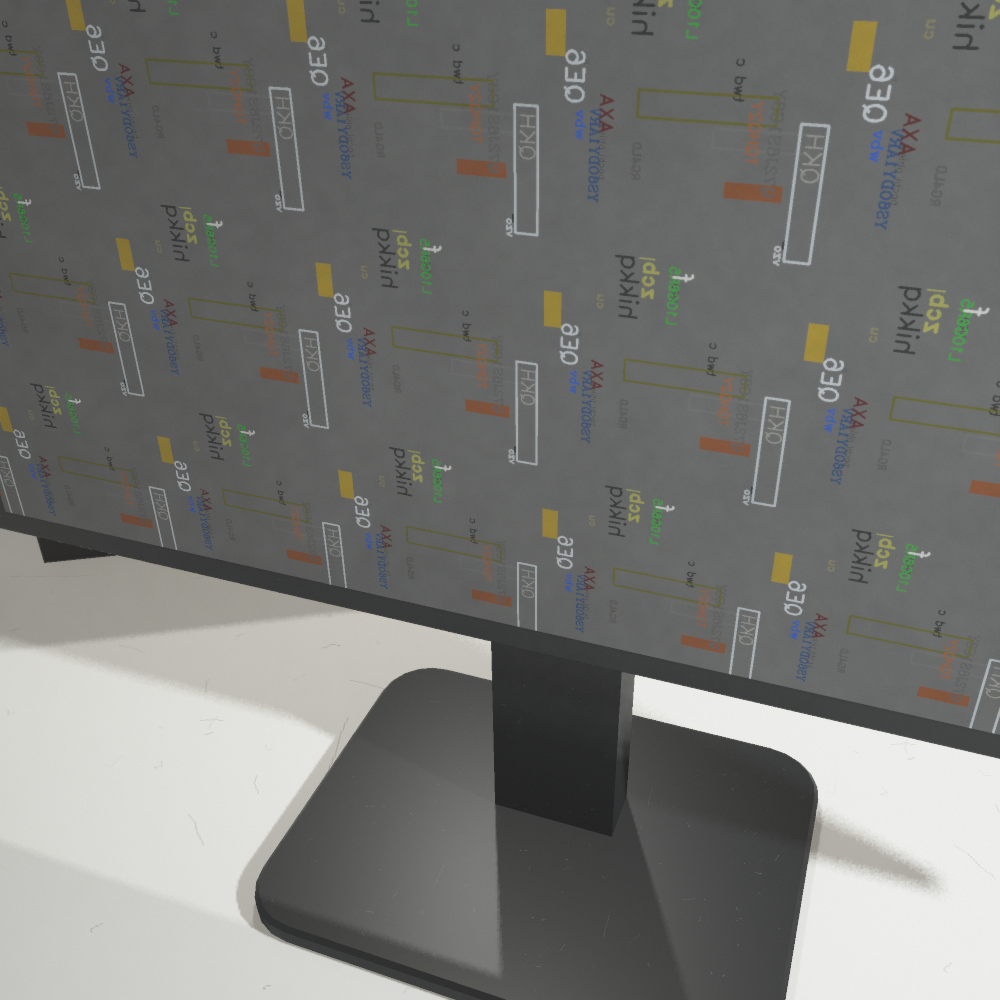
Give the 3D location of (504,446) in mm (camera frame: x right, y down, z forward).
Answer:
(2, -19, 377)

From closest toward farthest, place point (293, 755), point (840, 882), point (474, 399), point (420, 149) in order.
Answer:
1. point (420, 149)
2. point (474, 399)
3. point (840, 882)
4. point (293, 755)

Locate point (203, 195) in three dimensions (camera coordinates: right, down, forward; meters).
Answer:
(-0.101, -0.104, 0.368)

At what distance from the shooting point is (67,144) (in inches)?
14.87

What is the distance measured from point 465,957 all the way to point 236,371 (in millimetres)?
245

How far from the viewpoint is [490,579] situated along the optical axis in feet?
1.347

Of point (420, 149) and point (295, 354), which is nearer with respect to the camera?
point (420, 149)

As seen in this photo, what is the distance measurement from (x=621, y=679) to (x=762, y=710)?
0.523 feet

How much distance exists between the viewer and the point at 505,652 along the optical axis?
44.1cm

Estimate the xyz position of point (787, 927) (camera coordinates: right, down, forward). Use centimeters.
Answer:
(11.6, 17.2, 43.5)

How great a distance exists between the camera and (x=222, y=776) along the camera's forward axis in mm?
522

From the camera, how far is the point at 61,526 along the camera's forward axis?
486mm

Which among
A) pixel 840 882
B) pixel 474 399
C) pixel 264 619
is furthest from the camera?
pixel 264 619

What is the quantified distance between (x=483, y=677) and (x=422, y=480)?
209 mm

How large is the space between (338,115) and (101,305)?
13.3 cm

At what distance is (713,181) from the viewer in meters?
0.305

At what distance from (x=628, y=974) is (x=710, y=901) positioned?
5.0 centimetres

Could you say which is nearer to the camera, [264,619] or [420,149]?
[420,149]

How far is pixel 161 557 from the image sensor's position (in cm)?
47.2

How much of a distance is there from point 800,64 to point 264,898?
0.371 m

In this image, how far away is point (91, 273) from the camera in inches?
15.89

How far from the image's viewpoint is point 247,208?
1.197 feet
